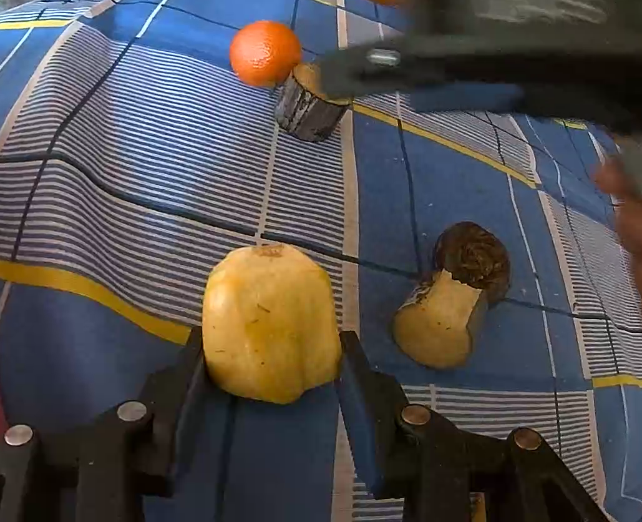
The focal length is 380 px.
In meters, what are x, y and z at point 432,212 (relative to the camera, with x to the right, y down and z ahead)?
(0.061, -0.025, 0.202)

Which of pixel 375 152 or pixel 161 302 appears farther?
pixel 375 152

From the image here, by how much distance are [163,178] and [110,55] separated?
91 millimetres

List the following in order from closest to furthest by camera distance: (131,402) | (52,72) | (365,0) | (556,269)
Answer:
1. (131,402)
2. (52,72)
3. (556,269)
4. (365,0)

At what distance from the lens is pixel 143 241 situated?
12.3 cm

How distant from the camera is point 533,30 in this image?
5.4 centimetres

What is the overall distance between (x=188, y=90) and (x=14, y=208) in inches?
4.13

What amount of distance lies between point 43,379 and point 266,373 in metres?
0.068

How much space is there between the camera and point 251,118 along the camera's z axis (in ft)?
0.596

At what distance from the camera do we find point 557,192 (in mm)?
280

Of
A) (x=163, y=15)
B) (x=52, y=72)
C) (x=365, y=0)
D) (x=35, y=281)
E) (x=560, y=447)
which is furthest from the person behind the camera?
(x=365, y=0)

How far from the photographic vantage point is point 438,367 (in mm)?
146

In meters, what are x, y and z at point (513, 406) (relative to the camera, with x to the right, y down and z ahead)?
(0.095, 0.071, 0.161)

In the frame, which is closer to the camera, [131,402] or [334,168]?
[131,402]

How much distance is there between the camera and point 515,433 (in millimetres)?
72

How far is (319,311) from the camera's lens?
0.342 feet

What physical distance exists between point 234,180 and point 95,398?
0.345 ft

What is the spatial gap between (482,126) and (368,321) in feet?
0.691

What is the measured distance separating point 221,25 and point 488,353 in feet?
0.821

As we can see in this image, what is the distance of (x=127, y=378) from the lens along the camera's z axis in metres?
0.094

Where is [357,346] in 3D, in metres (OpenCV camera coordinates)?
(0.011, 0.025, 0.109)

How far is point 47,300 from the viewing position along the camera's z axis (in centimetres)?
9.5
